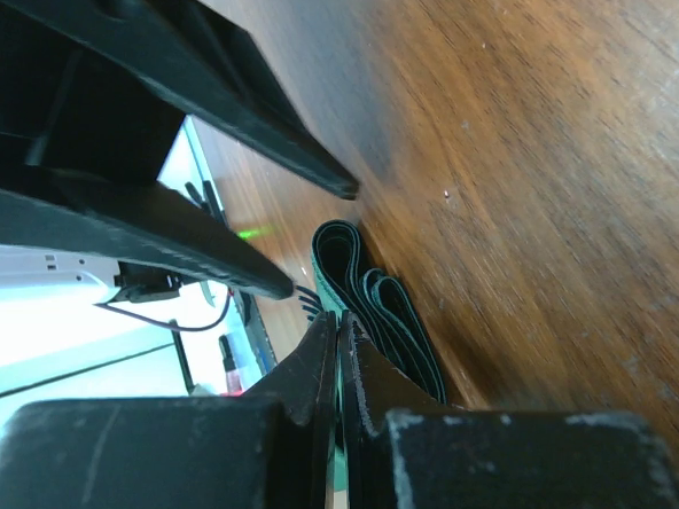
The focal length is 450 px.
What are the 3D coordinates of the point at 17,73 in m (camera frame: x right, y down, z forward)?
(-0.089, -0.050, 0.125)

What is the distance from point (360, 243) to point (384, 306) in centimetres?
3.1

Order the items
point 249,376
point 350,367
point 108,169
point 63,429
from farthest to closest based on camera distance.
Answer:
point 249,376 > point 108,169 > point 350,367 > point 63,429

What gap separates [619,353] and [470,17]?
75 millimetres

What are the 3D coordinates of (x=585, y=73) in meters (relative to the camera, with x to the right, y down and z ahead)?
(0.042, -0.031, 0.076)

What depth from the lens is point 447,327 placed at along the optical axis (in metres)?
0.137

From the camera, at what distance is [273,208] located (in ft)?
1.034

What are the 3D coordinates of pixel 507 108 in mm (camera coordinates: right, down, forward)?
(35, -31, 94)

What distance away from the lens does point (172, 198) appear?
16.7cm

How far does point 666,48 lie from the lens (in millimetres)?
64

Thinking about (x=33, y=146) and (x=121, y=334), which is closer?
(x=33, y=146)

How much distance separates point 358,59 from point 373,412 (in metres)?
0.135

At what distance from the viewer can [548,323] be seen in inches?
3.84

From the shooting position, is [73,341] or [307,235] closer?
[307,235]

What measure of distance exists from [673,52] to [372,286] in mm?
117

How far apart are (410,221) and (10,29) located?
12.0 centimetres

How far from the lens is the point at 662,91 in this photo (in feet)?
0.214

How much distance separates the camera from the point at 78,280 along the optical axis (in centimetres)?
46.1

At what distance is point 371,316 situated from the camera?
0.527 feet

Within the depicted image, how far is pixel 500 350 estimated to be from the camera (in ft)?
0.380

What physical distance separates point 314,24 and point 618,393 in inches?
6.26

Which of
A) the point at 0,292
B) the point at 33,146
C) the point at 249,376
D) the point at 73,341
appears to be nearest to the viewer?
the point at 33,146

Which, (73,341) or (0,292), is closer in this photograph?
(0,292)
